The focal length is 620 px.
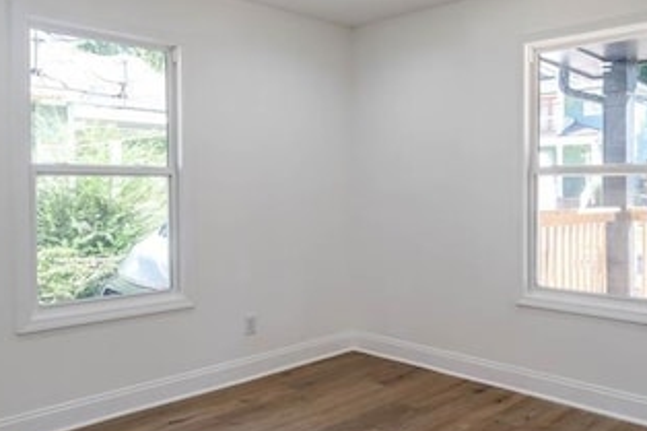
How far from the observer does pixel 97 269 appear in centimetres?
383

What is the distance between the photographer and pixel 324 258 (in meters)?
4.82

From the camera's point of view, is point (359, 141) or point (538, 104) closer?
point (538, 104)

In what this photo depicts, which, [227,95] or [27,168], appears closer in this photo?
[27,168]

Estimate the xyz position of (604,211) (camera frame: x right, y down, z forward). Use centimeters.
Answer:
(167, -2, 344)

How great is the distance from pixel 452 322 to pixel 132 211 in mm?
2177

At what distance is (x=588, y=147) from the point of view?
351 cm

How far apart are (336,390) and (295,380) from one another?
0.37 metres

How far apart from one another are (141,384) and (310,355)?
1243mm

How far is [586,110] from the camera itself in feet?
11.5

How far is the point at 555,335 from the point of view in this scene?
360 cm

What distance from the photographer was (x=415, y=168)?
14.6ft

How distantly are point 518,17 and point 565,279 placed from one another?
5.48 feet

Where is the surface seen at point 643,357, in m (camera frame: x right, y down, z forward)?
(1.76, 0.79, 3.16)

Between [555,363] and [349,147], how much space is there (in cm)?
231

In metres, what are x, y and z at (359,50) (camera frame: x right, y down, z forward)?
(0.30, -1.30, 4.86)

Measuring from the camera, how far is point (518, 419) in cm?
336

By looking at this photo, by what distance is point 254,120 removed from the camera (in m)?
4.39

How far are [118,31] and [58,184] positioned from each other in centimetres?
93

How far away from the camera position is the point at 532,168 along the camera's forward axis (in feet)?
12.3
